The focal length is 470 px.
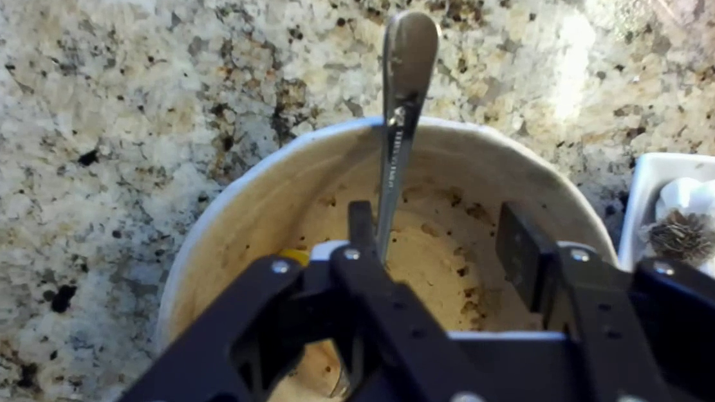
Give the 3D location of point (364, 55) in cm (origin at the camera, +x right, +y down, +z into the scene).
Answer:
(0.4, -7.5, 24.2)

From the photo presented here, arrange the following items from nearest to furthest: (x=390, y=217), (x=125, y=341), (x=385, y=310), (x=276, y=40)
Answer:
1. (x=385, y=310)
2. (x=390, y=217)
3. (x=276, y=40)
4. (x=125, y=341)

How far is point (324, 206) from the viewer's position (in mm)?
240

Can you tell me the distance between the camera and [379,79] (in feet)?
0.804

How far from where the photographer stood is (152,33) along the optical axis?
9.09 inches

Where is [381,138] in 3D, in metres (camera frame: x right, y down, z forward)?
(0.010, -0.025, 0.191)

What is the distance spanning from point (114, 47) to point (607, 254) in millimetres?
249

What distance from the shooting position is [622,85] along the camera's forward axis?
25.7cm

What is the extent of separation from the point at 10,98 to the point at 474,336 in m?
0.249

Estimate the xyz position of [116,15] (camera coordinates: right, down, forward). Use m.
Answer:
(-0.118, -0.091, 0.228)

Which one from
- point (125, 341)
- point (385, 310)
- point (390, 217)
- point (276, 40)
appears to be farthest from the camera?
point (125, 341)

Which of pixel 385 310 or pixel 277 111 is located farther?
pixel 277 111

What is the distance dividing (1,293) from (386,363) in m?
0.253

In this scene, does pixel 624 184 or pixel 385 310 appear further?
pixel 624 184

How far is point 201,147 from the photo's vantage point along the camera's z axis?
243mm

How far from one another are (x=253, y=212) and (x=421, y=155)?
7.8 cm

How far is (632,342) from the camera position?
86 mm

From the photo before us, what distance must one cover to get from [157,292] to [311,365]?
93 millimetres

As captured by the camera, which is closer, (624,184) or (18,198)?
(18,198)

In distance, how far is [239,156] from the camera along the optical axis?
0.246 meters

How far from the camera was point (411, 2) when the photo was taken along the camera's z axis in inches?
9.43

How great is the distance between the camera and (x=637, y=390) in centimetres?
7.2

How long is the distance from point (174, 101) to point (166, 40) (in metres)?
0.030
